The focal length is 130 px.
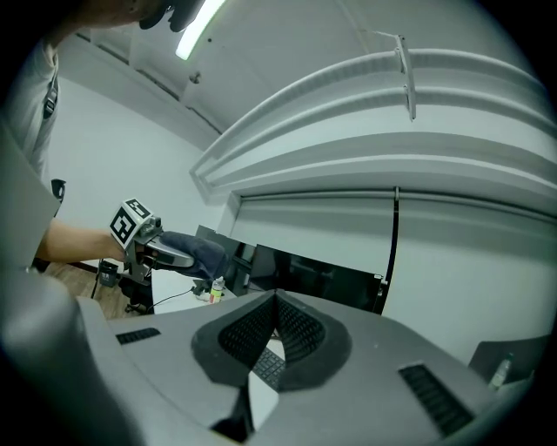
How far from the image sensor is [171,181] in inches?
63.75

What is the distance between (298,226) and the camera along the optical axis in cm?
113.3

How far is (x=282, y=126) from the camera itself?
79.3 cm

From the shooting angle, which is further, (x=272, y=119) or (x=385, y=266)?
(x=272, y=119)

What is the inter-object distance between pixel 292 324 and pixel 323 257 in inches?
35.59

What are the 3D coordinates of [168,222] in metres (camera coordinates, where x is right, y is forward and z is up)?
(-1.611, 1.595, 0.034)

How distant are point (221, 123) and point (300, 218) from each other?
258.8 cm

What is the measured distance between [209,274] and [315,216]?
940 mm

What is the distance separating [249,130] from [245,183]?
104.0 cm

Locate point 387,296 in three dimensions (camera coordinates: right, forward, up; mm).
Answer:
(637, 583, -419)

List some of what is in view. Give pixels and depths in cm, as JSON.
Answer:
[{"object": "cloth", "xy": [207, 255], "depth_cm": 25.5}, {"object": "wide dark monitor", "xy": [326, 283], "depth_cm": 45.5}]

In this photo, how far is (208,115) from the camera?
1954mm

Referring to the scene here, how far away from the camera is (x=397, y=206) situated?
0.694m

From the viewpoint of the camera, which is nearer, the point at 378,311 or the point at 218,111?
the point at 378,311

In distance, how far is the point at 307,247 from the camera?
1.014 meters

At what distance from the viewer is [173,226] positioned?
166.2cm

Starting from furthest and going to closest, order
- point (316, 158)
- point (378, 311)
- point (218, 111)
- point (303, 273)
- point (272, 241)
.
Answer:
point (218, 111) > point (272, 241) > point (316, 158) > point (378, 311) > point (303, 273)

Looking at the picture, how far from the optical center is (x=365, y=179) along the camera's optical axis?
2.482ft
